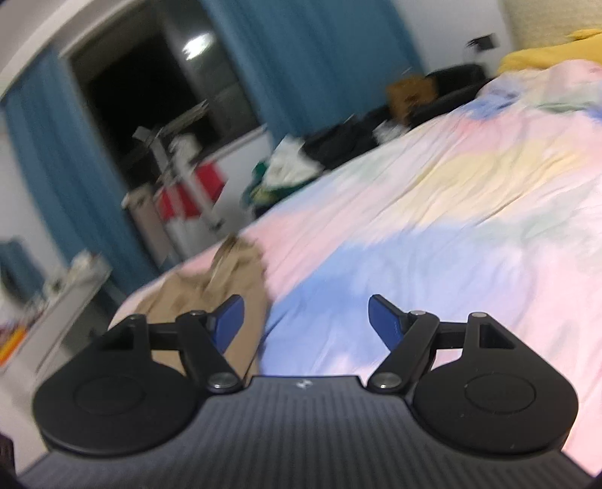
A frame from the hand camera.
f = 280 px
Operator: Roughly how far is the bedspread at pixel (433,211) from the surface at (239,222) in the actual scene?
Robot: 1.58m
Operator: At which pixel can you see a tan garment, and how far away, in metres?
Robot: (210,293), 0.49m
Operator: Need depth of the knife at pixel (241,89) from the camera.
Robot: not in the image
